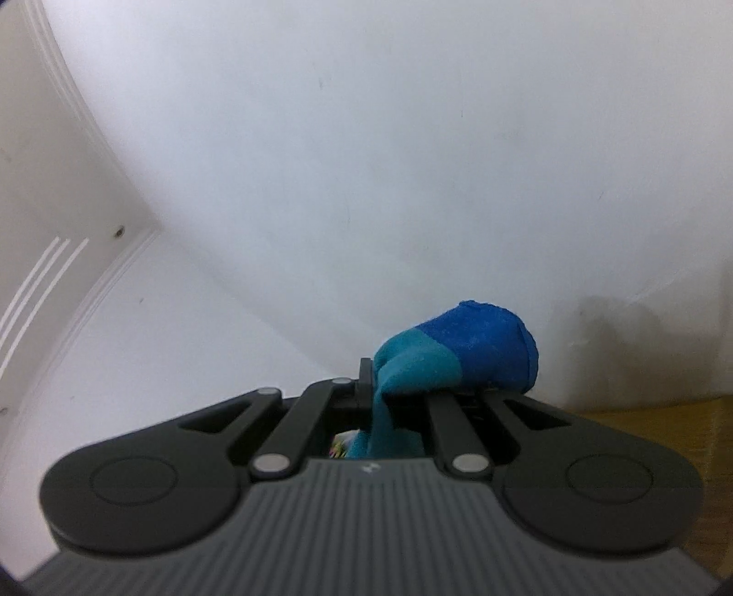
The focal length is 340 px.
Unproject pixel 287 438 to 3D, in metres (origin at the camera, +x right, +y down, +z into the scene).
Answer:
(-0.019, 0.027, 0.069)

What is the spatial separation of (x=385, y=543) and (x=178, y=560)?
3.2 cm

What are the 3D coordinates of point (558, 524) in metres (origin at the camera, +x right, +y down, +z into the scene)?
(0.030, 0.034, 0.041)

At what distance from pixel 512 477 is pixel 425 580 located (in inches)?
1.07

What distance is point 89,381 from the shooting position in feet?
4.962

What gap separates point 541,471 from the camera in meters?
0.055

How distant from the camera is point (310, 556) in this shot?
0.040 m

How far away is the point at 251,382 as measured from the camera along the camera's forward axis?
167.7cm

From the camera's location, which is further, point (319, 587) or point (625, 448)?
point (625, 448)

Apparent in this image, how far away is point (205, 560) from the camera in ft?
0.118

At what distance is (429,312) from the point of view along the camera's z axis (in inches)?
16.65

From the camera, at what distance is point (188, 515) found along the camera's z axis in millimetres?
43

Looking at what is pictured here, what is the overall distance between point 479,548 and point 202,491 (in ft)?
0.156

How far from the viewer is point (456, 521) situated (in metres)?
0.046

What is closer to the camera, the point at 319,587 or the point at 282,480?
the point at 319,587

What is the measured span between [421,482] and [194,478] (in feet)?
0.139

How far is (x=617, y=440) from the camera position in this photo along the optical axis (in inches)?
2.28

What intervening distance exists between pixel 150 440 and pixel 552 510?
8.1 cm

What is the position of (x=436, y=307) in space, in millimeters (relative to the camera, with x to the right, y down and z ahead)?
(76, -6, 404)
